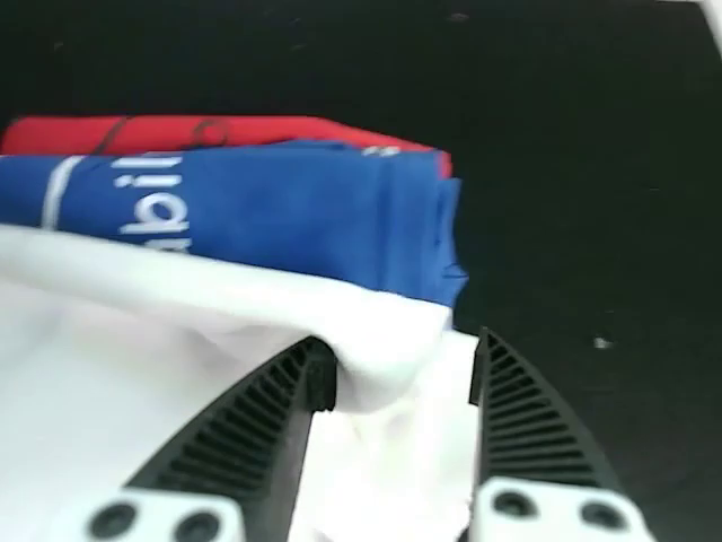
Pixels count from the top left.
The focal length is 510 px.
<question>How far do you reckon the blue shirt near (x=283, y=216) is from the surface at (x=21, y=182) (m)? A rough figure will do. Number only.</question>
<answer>0.08</answer>
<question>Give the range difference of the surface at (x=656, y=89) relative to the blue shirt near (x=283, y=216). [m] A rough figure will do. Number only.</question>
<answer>0.15</answer>
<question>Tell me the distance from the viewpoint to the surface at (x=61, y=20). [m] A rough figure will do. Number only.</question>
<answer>0.24</answer>
